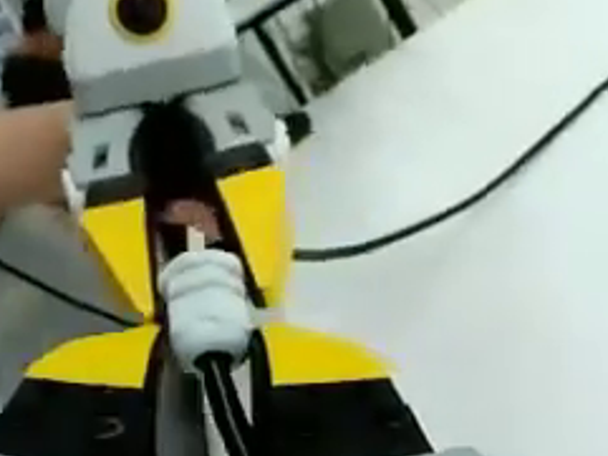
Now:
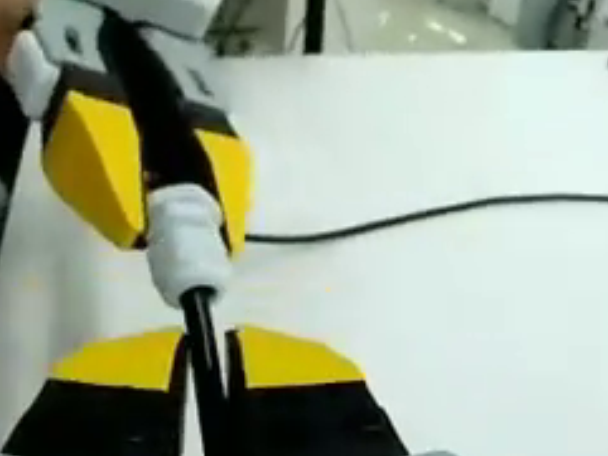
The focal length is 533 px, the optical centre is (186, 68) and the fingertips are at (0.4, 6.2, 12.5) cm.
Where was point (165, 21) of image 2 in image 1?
[198, 82]
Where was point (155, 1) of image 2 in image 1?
[177, 71]
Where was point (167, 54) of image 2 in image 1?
[207, 112]
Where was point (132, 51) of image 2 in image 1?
[166, 132]
